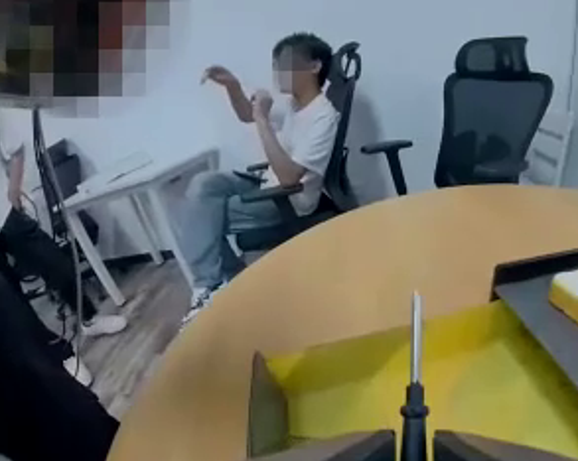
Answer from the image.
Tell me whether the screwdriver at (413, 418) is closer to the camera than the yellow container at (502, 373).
Yes
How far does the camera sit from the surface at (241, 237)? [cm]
It's 134.0cm away.
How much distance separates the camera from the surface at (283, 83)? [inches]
I'd estimate 51.8in.
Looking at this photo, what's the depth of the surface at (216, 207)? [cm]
Depth: 124.9cm.
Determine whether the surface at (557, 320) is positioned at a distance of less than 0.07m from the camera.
No
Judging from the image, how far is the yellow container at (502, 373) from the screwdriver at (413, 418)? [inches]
Looks like 5.4in.
